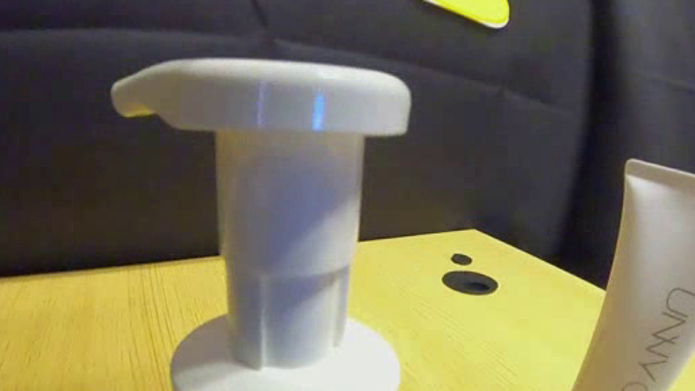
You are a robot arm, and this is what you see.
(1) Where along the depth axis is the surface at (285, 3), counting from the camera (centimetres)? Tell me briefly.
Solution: The distance between the lens and the surface at (285, 3) is 34.1 centimetres.
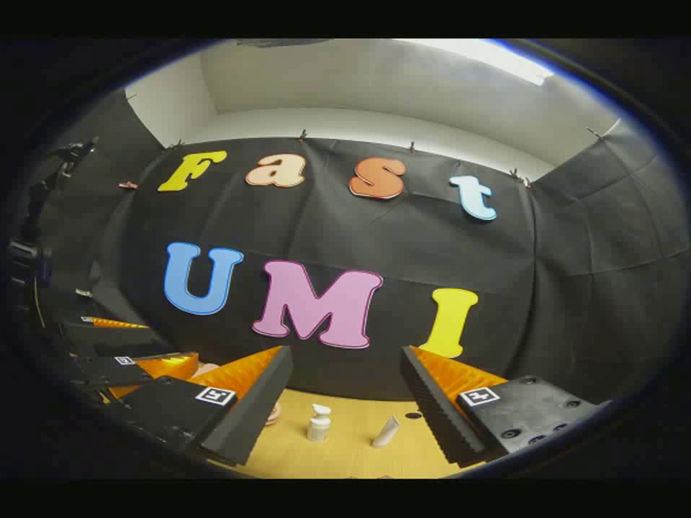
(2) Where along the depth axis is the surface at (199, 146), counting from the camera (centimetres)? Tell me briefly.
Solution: The distance between the lens and the surface at (199, 146) is 65.1 centimetres.
